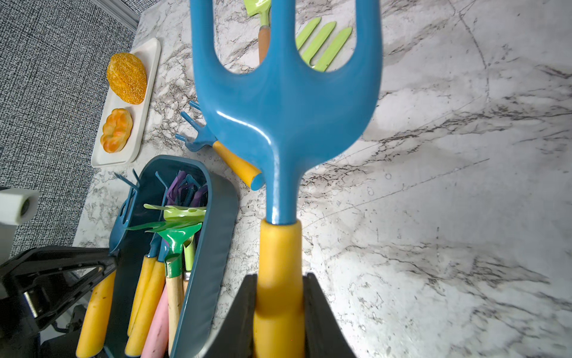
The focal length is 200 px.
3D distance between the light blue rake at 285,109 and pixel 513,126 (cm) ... 22
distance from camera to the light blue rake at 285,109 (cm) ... 7
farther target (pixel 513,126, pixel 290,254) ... pixel 513,126
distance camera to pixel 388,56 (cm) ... 23
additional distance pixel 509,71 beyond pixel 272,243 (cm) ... 11
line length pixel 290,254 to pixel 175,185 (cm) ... 24
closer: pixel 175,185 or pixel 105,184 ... pixel 175,185
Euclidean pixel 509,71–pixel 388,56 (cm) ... 10
